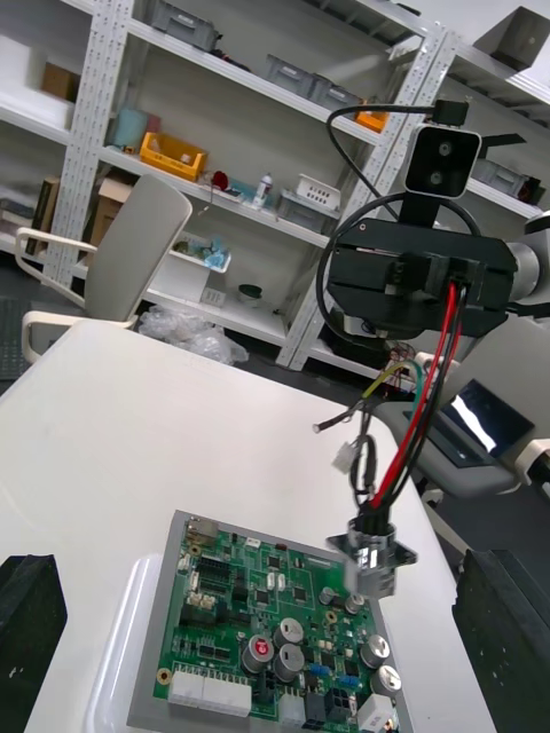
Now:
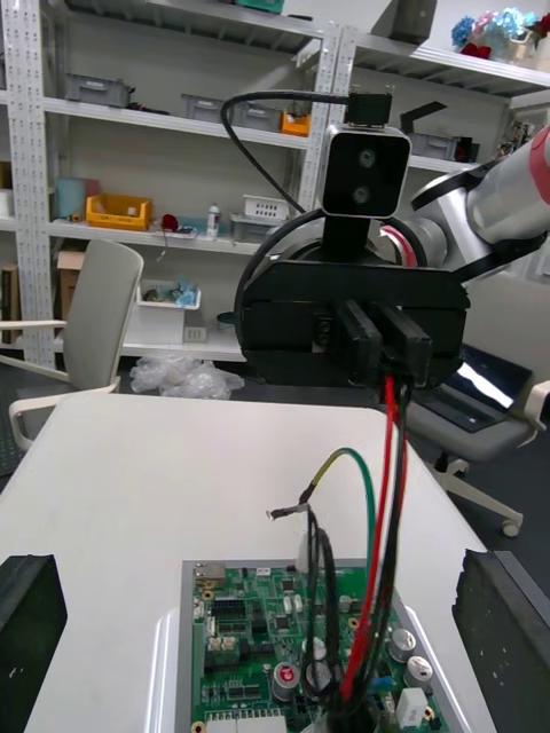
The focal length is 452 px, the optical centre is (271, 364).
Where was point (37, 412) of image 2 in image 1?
[48, 328]
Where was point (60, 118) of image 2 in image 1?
[140, 45]
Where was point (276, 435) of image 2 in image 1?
[278, 416]
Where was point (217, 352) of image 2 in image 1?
[230, 320]
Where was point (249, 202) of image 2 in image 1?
[303, 182]
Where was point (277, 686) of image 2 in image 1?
[249, 656]
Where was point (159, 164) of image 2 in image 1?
[226, 119]
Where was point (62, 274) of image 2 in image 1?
[101, 201]
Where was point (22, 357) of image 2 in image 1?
[41, 271]
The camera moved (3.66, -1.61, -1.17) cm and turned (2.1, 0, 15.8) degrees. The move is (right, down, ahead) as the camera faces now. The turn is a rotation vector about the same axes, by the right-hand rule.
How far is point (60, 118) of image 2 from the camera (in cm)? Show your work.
In image 1: (140, 45)
Lens distortion: too large to triangulate
Depth by eye: about 248.8 cm
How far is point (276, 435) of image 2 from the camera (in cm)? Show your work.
In image 1: (278, 416)
Lens distortion: small
Corrected for the turn = (278, 416) rotated by (-2.1, 0, -15.8) degrees = (294, 429)
Parallax in x = 294 - 276 = 18 px
Pixels from centre = 294 - 271 = 23 px
Depth = (focal length * move right - pixels from centre * move ahead) / parallax = (452 * 3.66 - 23 * (-1.17)) / 18 = (1654.32 - (-26.91)) / 18 = 1681.23 / 18 = 93.4 cm
